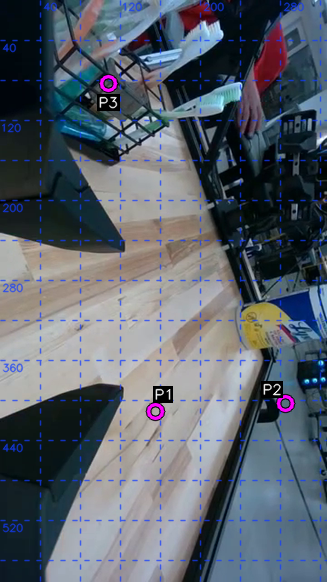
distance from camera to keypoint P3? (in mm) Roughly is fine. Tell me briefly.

The camera depth at keypoint P3 is 288 millimetres.

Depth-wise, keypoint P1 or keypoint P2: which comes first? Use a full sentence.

Of the two, keypoint P1 and keypoint P2, the one nearest the camera is keypoint P1.

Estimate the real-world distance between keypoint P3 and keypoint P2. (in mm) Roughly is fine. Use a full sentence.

In the real scene, keypoint P3 and keypoint P2 are separated by 4364 millimetres, point to point.

